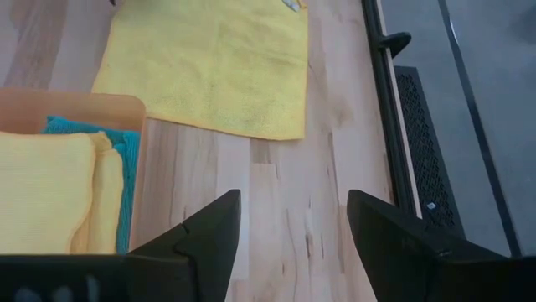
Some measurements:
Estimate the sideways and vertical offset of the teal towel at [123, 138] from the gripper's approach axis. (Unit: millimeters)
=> Left: 179 mm, down: 39 mm.
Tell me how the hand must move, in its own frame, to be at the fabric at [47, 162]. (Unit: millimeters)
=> Left: 246 mm, down: 55 mm, forward: 166 mm.
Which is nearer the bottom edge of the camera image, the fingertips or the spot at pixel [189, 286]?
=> The spot at pixel [189, 286].
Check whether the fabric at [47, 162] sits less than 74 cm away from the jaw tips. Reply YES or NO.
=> YES
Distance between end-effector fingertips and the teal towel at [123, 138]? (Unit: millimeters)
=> Roughly 271 mm.
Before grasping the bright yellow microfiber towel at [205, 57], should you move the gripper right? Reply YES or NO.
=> NO
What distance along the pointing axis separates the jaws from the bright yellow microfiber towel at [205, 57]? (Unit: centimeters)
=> Approx. 33.8 cm.
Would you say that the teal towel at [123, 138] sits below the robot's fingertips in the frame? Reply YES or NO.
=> NO.
